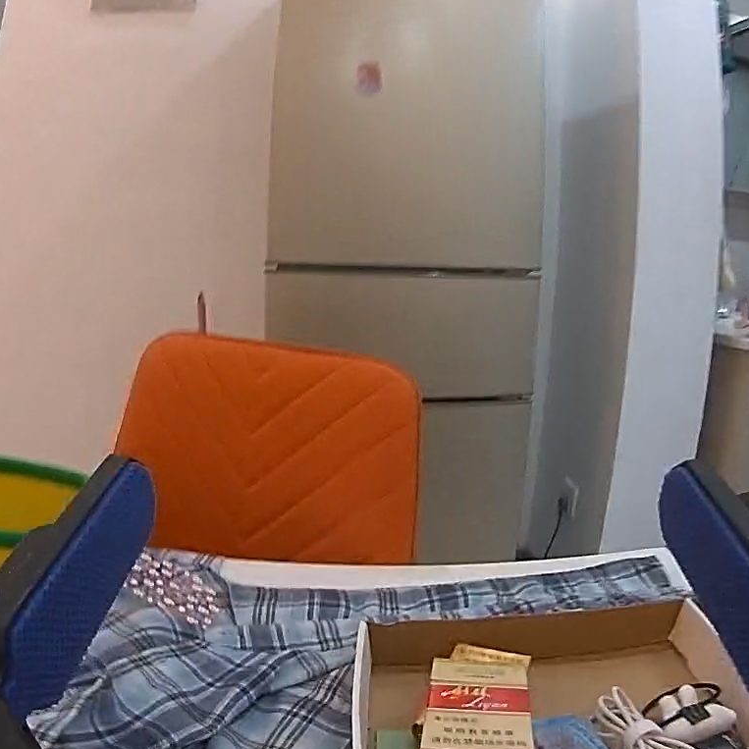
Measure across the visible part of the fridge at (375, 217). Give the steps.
Actual size ≈ 51.6 cm
Edges: (269, 213), (541, 224)
Apparent size = √((541 - 269)² + (224 - 213)²) = 272 px
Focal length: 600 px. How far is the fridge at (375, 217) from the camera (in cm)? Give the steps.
Distance = focal length · actual size / apparent size = 600 · 51.6 / 272 = 113.8 cm
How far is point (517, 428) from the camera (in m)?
1.173
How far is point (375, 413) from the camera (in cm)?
56.6
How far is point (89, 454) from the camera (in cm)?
155.7
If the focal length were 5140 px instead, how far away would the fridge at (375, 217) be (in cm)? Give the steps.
Distance = focal length · actual size / apparent size = 5140 · 51.6 / 272 = 975.1 cm
